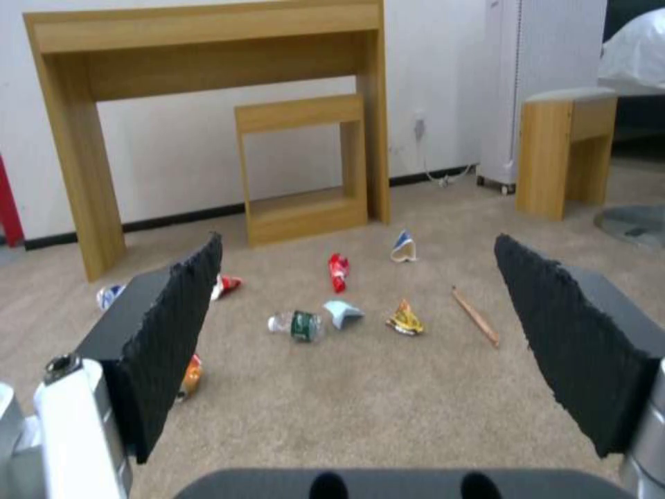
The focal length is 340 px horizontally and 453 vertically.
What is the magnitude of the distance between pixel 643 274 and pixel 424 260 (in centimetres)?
68.3

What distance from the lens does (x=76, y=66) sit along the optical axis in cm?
145.2

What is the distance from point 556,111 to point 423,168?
985 millimetres

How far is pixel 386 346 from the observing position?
2.851 ft

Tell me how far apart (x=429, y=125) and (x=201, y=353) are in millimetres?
1958

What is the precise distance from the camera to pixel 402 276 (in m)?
1.185

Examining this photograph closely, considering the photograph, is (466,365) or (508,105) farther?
(508,105)

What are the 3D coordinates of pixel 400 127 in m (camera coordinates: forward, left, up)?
(2.275, -0.462, 0.630)

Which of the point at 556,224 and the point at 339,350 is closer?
the point at 339,350

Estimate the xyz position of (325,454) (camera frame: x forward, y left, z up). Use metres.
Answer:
(0.618, 0.015, -0.289)

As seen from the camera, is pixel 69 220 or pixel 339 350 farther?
pixel 69 220

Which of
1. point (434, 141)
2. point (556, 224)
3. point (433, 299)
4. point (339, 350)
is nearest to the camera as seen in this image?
point (339, 350)

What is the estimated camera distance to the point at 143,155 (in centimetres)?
194.5

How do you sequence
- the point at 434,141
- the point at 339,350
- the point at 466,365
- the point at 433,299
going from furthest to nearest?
the point at 434,141, the point at 433,299, the point at 339,350, the point at 466,365

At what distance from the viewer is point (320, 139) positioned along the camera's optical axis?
2.158m

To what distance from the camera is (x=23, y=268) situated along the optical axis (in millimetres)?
1644

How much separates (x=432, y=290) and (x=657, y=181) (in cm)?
177.2

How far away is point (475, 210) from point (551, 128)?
1.420 ft

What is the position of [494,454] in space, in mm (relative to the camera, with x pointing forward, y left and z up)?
(588, -290, -277)

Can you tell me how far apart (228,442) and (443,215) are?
4.532ft

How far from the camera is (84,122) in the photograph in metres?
1.473

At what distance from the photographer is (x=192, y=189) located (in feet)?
6.701

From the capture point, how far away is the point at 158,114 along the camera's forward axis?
1.927 m
